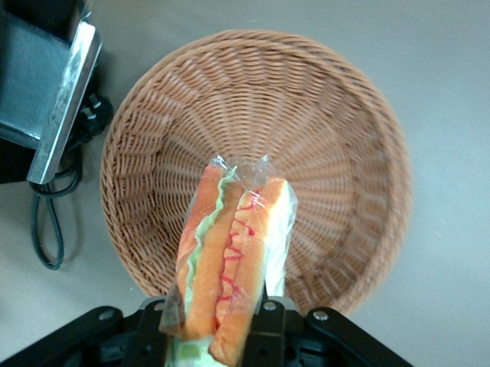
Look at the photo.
(1) What is the distance between the camera and the wrapped wedge @ x=230, y=259 (metres)? A rough figure will do.
Solution: 0.12 m
(2) So how far away from us is the round woven basket @ x=337, y=153 in this picture (metres)? A rough figure will do.
Solution: 0.29 m
(3) Which one is deeper in the image, the spot at x=66, y=202 or the spot at x=441, y=100?
Solution: the spot at x=66, y=202
(4) Tell me the distance from the viewpoint to the spot at x=246, y=112. Answer in metres. A rough figure will do.
Solution: 0.30 m
